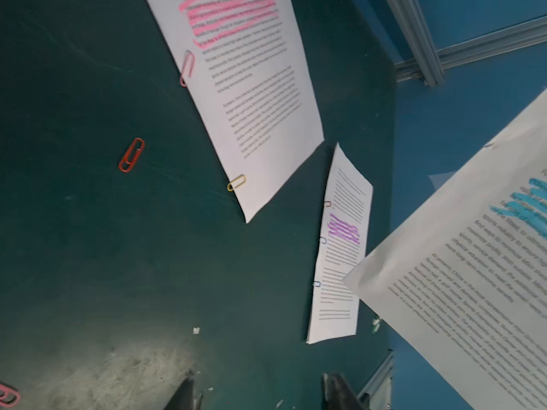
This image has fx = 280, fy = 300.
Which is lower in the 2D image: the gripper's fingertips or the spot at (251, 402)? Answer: the spot at (251, 402)
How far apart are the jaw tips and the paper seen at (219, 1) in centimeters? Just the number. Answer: 29.5
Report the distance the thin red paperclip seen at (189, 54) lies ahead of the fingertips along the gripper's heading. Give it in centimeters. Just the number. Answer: 20.9
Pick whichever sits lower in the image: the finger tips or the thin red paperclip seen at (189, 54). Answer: the finger tips
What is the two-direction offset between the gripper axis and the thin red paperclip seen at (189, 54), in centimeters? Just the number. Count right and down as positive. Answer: -6.2, -10.3
